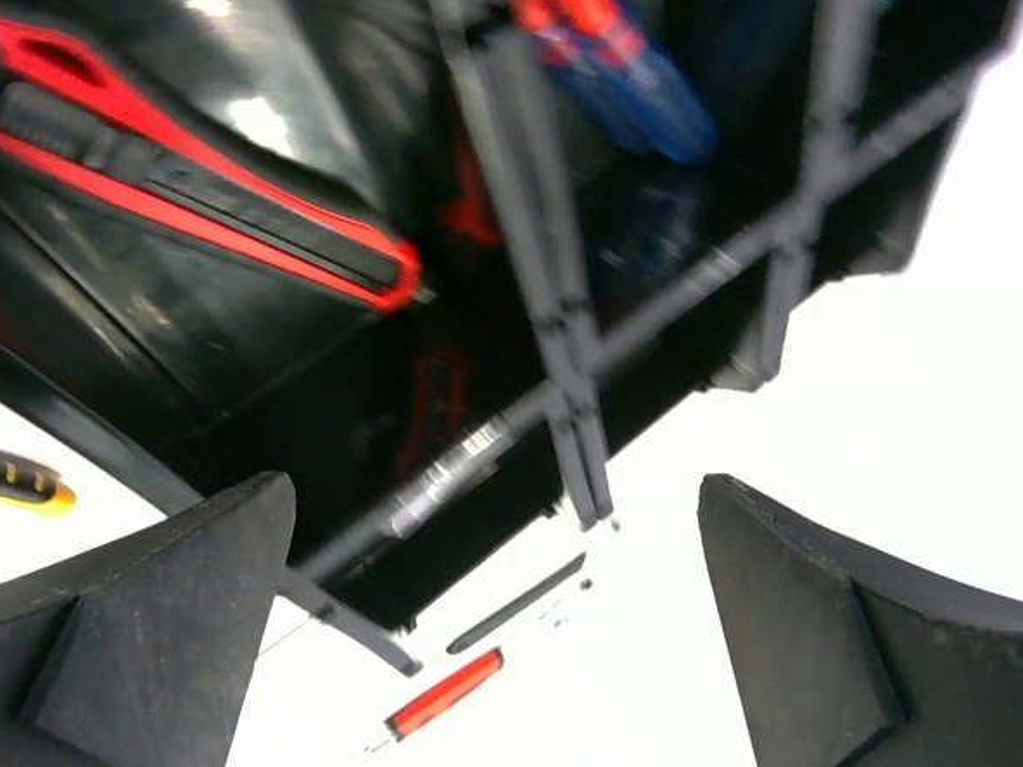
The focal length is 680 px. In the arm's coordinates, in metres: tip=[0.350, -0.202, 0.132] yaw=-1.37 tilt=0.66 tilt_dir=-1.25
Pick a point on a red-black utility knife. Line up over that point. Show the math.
Red-black utility knife: pixel (52, 107)
Where the gripper would land: (290, 265)
Offset right in the image ≈ -0.041 m
Offset up in the image ≈ 0.059 m
Image right, in the arm's axes = (cos(yaw), sin(yaw)) = (cos(-1.37), sin(-1.37)) = (0.199, -0.980)
Image up, in the arm's axes = (-sin(yaw), cos(yaw)) = (0.980, 0.199)
Move = offset right × image right + offset up × image up = -0.041 × (0.199, -0.980) + 0.059 × (0.980, 0.199) = (0.050, 0.052) m
Target = tip + move = (0.350, -0.202) + (0.050, 0.052) = (0.400, -0.150) m
Length of the move = √(0.050² + 0.052²) = 0.072 m
Lined up already (within 0.02 m)? 0.072 ≥ 0.02, so no
